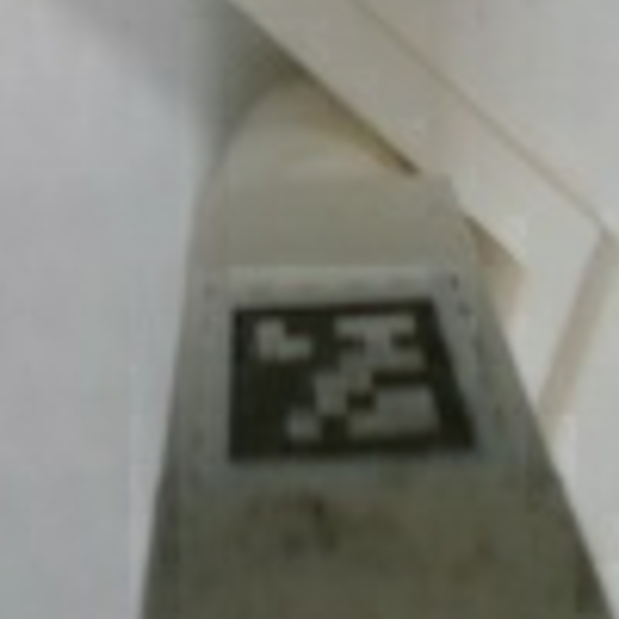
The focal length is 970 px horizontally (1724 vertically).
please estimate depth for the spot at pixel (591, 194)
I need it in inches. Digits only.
4.9
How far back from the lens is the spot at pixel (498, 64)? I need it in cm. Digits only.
12.1
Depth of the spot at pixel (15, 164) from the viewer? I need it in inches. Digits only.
5.6
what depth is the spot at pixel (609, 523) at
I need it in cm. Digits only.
13.4
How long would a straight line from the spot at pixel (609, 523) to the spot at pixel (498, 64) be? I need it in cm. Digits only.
4.0
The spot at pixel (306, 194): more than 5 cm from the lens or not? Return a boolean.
True
